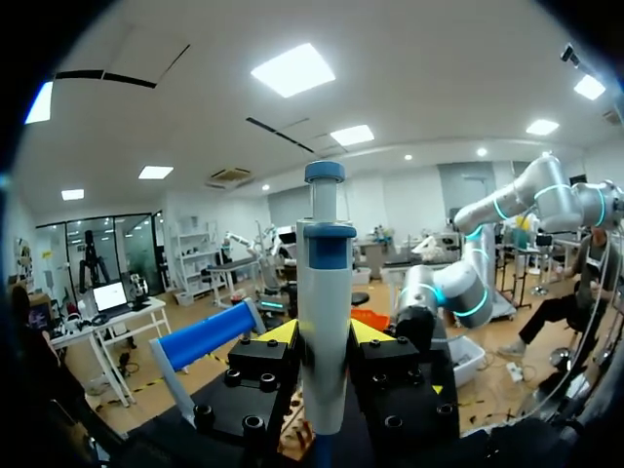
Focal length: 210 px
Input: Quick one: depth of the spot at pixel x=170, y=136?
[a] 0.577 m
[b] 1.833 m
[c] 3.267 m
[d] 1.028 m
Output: b
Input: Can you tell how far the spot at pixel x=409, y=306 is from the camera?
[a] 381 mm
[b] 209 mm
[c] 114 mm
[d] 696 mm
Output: a
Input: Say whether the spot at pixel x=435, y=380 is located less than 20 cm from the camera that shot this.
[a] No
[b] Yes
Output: a
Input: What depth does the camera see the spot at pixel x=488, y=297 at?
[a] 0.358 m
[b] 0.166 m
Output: a
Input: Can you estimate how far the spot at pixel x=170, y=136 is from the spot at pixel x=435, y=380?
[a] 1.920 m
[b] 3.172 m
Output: b
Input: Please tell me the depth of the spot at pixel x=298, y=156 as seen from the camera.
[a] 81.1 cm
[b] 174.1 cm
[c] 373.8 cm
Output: c
